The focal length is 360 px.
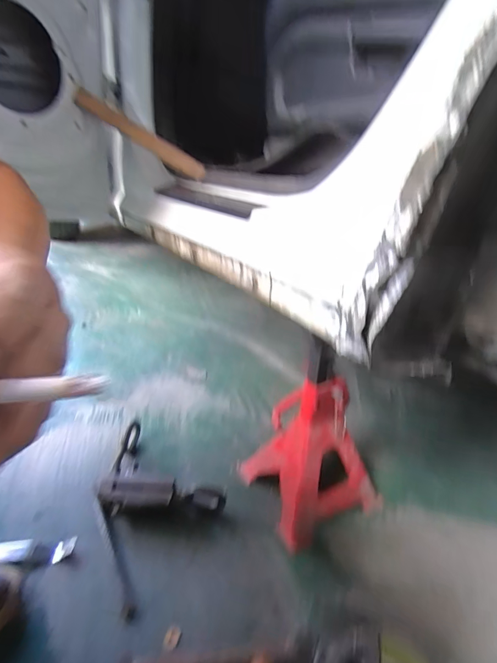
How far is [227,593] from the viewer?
51.4 cm

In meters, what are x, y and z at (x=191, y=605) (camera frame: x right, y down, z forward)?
(-0.078, 0.375, 0.498)

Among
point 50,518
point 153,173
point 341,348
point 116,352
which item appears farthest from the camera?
point 116,352

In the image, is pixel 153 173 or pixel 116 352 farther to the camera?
pixel 116 352

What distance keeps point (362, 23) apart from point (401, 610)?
841 mm

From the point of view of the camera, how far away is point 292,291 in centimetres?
43.0

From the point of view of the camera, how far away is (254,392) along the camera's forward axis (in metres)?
0.947

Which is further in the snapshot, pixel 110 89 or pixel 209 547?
pixel 110 89

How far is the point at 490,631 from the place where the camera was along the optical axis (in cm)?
48.7

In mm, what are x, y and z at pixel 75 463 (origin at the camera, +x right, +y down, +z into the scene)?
(-337, 258, 710)

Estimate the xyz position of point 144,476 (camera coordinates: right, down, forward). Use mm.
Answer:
(-182, 253, 635)

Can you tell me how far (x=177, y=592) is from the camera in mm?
511

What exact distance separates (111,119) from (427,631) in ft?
3.205

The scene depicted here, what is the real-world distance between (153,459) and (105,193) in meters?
0.753

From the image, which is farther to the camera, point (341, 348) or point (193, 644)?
point (193, 644)

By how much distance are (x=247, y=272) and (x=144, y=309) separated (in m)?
0.938

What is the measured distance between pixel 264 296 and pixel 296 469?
0.309 metres

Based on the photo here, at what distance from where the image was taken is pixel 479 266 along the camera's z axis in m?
0.385

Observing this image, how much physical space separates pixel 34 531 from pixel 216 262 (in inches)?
20.41

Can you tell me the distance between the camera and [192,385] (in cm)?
94.2

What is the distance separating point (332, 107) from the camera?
0.577 metres

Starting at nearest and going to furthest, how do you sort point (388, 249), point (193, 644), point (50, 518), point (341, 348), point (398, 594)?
1. point (388, 249)
2. point (341, 348)
3. point (193, 644)
4. point (398, 594)
5. point (50, 518)

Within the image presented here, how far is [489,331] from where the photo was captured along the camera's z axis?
0.409 m
